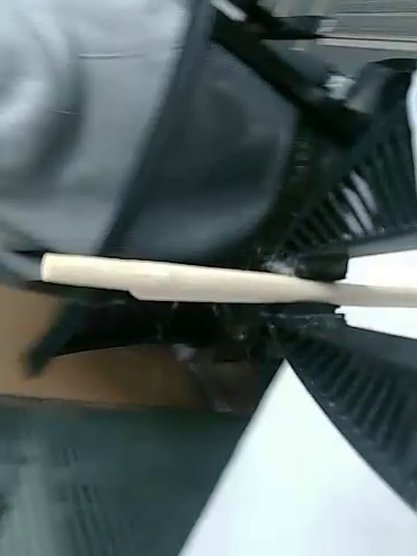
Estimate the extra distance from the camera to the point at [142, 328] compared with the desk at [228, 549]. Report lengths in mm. 172
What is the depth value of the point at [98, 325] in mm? 633
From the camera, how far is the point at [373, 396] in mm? 92
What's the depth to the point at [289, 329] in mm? 120
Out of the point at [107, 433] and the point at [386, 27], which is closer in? point at [107, 433]
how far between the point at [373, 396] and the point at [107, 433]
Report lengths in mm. 1015
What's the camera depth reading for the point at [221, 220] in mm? 624
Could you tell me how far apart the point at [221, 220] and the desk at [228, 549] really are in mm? 359
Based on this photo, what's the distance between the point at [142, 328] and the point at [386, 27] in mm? 1164
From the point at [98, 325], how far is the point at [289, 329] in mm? 538
